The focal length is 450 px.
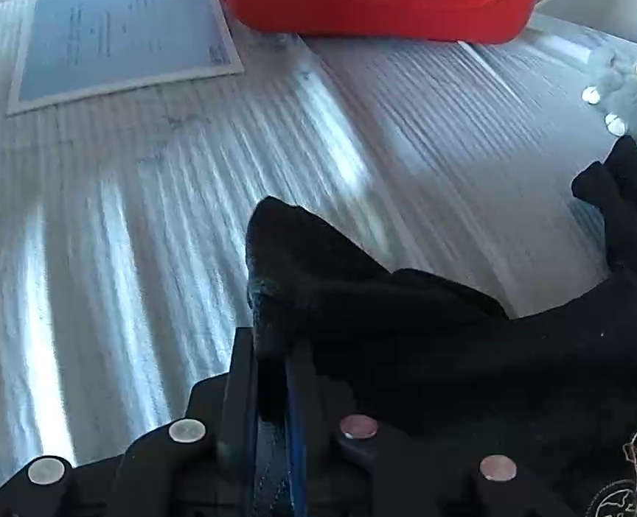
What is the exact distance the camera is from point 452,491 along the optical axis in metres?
0.07

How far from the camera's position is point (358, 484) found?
72mm

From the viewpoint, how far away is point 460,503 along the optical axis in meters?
0.07

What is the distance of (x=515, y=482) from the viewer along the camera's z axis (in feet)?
0.22

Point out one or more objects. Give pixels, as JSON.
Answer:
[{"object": "black T-shirt", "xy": [529, 353]}, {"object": "white ribbed bedcover", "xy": [13, 316]}]

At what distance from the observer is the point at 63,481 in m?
0.06

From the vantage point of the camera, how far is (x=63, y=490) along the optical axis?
57 millimetres

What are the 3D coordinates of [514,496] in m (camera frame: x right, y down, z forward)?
(0.034, 0.041, 0.065)

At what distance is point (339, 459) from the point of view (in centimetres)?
7.6

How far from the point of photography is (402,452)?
0.247 ft

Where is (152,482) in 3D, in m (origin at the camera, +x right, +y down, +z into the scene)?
(-0.025, 0.036, 0.062)
